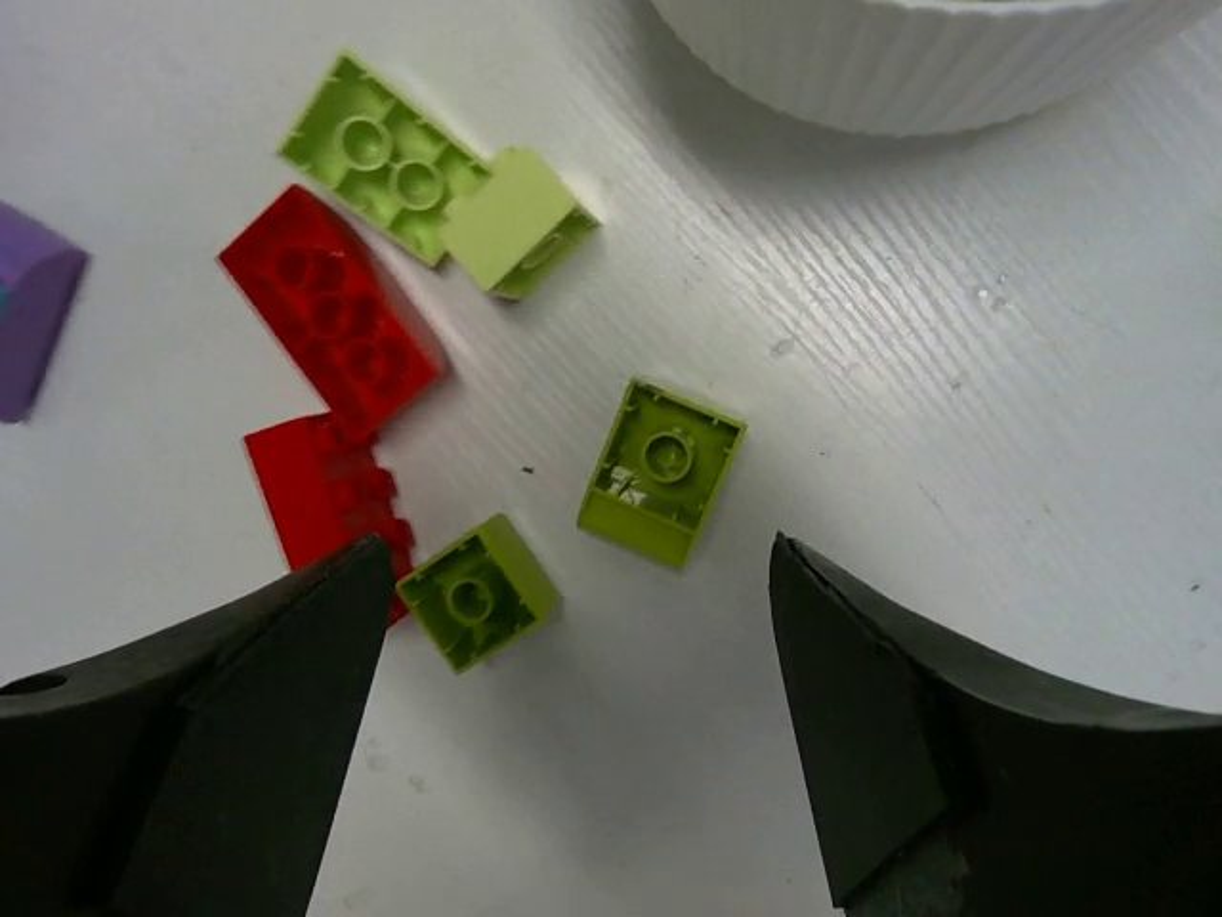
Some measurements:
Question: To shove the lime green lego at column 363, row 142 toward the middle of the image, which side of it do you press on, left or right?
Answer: left

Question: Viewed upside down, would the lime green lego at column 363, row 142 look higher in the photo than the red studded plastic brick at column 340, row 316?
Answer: no

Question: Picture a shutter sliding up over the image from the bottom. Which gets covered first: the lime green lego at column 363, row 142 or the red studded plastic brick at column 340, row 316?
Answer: the red studded plastic brick

